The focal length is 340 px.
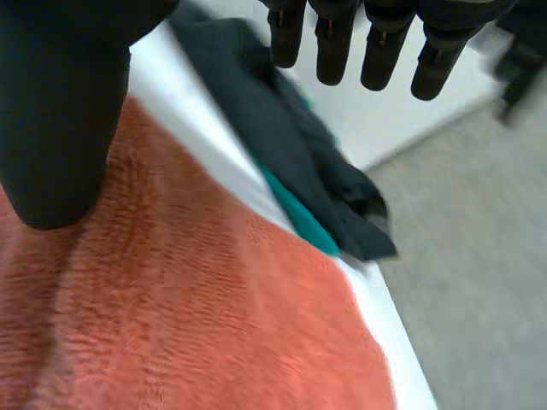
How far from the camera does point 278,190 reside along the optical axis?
16.05 inches

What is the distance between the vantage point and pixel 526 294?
1.879ft

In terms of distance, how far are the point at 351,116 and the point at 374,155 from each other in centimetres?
15.3

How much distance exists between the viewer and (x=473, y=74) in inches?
29.44

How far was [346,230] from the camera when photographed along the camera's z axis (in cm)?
50.0

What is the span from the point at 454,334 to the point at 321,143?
0.437 m

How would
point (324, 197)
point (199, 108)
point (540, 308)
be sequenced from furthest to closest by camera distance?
point (540, 308) > point (324, 197) > point (199, 108)

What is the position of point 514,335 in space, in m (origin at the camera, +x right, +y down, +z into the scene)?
(0.407, 0.223, 0.557)

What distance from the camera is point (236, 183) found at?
0.350 m

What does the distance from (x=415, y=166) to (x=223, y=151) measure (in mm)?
613

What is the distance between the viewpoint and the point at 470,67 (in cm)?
73.2

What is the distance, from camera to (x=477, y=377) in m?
0.560

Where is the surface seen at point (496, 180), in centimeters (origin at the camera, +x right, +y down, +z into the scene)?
(46.7, -4.5, 69.1)

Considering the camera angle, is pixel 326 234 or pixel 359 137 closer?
pixel 326 234

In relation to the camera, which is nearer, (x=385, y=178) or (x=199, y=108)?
(x=199, y=108)

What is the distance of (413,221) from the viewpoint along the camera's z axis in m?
0.759

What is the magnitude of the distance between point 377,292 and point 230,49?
47.8 centimetres

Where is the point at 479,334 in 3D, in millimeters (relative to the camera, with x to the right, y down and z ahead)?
(367, 232, 585)

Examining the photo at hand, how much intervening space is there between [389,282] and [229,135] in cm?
51.4

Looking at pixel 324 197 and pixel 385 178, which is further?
pixel 385 178

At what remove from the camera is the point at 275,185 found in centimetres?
40.8

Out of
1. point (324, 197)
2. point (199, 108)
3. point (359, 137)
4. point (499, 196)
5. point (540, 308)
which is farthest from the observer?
point (359, 137)

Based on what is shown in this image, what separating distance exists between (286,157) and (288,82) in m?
0.155
